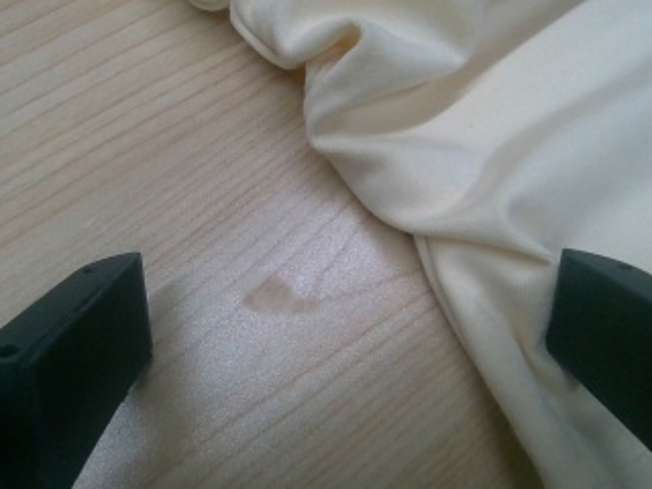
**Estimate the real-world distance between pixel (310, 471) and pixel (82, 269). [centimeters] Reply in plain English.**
Straight line: 6.1 cm.

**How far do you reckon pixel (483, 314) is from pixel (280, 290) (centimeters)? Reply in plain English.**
Around 4.5 cm, point to point.

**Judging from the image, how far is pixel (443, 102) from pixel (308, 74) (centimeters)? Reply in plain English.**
Close to 3.3 cm.

